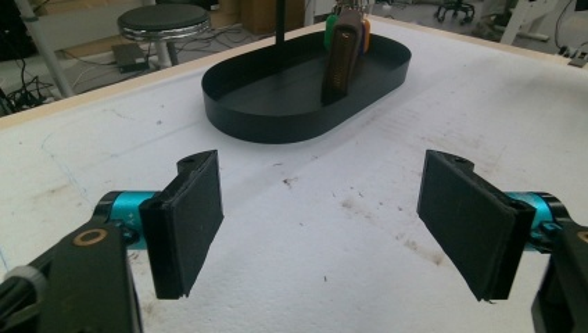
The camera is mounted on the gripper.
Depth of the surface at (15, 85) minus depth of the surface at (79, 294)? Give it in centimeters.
Subtracting the depth of the surface at (79, 294) from that of the surface at (15, 85) gives 164.4 centimetres.
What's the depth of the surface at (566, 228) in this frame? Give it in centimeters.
From the lens, the surface at (566, 228) is about 6.7 centimetres away.
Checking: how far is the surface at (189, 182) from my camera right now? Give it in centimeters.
Relative to the camera, the surface at (189, 182) sits at a depth of 8.1 centimetres.
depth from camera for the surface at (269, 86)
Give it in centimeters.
The surface at (269, 86) sits 37.0 centimetres from the camera.
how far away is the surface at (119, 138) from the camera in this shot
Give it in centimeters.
The surface at (119, 138) sits 28.4 centimetres from the camera.
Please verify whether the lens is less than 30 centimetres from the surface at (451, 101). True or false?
false
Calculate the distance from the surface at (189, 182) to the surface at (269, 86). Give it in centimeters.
The distance from the surface at (189, 182) to the surface at (269, 86) is 30.6 centimetres.
